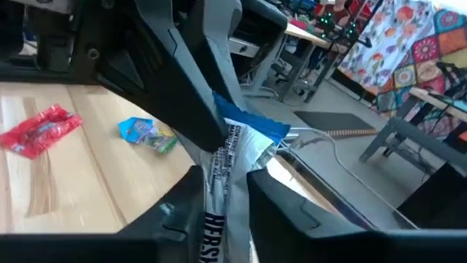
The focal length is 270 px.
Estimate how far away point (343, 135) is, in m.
3.152
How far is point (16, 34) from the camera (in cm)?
11.9
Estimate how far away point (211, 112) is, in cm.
9.7
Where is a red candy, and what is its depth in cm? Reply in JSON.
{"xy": [29, 138], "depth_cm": 35.1}
